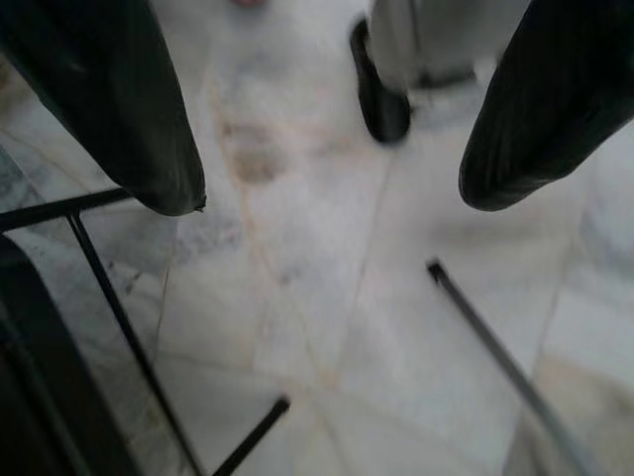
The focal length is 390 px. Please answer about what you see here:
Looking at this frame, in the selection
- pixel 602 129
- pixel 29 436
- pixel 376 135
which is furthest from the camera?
pixel 376 135

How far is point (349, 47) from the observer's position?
58.4 centimetres

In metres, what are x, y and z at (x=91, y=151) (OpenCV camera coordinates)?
(-0.039, -0.015, 0.067)

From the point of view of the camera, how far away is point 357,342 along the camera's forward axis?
614 mm

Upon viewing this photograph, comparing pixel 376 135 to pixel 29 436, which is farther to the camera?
pixel 376 135

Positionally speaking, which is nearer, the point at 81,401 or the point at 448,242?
the point at 81,401

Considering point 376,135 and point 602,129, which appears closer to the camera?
point 602,129

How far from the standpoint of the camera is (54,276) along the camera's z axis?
631 millimetres

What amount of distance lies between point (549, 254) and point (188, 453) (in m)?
0.582

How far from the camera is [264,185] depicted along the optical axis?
608 millimetres

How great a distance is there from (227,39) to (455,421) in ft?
2.243

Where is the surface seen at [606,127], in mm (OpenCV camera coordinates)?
(46, -18, 63)

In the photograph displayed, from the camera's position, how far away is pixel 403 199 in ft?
1.955

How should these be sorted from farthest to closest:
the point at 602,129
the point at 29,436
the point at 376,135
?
1. the point at 376,135
2. the point at 29,436
3. the point at 602,129

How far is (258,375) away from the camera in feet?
2.031

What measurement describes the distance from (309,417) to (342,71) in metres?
0.536

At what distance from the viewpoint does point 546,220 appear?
588mm

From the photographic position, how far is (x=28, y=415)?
22.7cm

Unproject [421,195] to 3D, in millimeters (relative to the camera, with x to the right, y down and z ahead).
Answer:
(156, -67, 593)

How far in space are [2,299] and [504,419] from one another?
648 millimetres

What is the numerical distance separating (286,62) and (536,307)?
52.8 centimetres

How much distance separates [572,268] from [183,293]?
0.598 meters

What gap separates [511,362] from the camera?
441 millimetres
